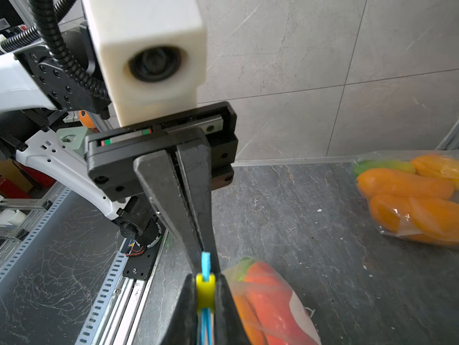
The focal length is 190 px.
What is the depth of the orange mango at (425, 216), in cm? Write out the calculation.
Physical size ≈ 7.2 cm
Endpoints: (422, 241), (428, 198)
Apparent size = √((428 − 422)² + (241 − 198)²) = 43 px
Depth = focal length × physical size / apparent size = 190 × 7.2 / 43 = 31.8 cm
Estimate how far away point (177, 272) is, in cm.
43.9
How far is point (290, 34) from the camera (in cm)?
42.2
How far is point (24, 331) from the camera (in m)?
0.427
